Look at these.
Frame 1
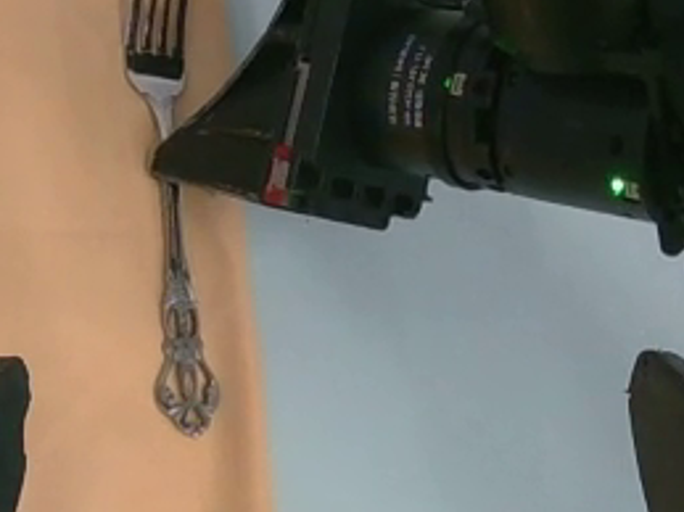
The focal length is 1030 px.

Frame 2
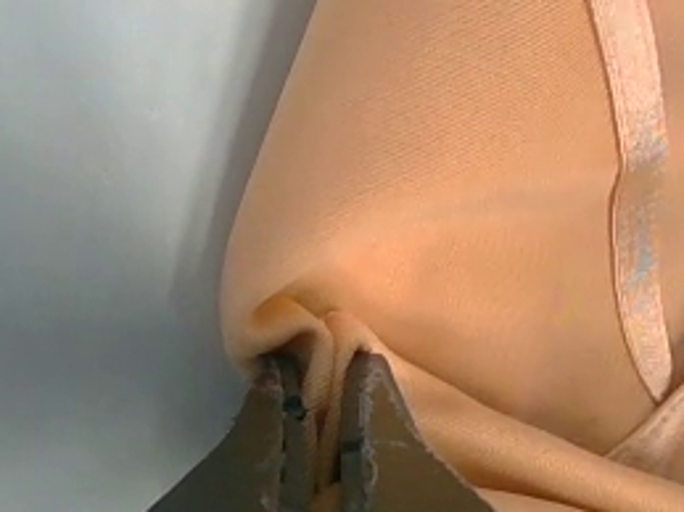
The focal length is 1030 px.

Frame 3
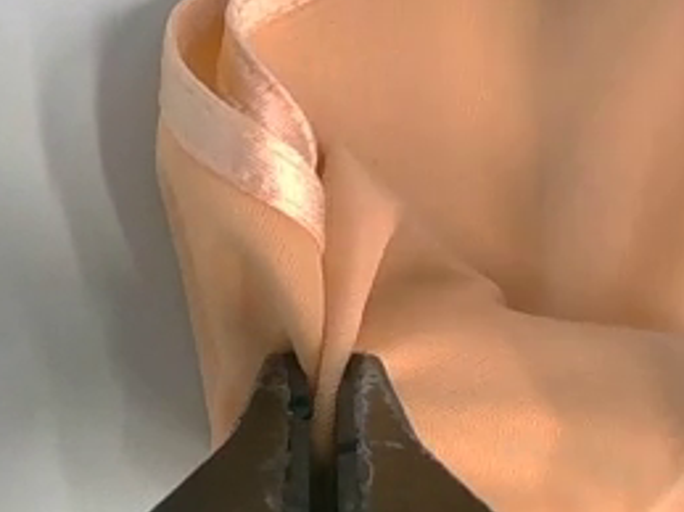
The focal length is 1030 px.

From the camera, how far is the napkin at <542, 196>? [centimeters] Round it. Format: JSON {"estimate_cm": 21}
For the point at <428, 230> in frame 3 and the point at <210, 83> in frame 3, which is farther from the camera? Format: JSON {"estimate": "point at <428, 230> in frame 3"}
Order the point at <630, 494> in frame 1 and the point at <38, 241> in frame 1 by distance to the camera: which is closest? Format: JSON {"estimate": "point at <38, 241> in frame 1"}
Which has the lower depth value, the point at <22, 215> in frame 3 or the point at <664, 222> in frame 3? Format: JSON {"estimate": "point at <22, 215> in frame 3"}
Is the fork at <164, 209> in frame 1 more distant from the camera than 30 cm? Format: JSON {"estimate": true}
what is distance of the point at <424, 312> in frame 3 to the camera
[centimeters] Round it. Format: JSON {"estimate_cm": 18}
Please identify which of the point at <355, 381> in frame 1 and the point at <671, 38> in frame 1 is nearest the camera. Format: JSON {"estimate": "point at <671, 38> in frame 1"}
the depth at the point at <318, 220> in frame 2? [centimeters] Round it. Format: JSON {"estimate_cm": 14}
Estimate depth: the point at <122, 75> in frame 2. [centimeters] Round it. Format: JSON {"estimate_cm": 13}
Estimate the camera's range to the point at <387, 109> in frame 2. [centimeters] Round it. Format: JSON {"estimate_cm": 15}
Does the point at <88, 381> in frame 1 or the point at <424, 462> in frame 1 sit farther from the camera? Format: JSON {"estimate": "point at <424, 462> in frame 1"}
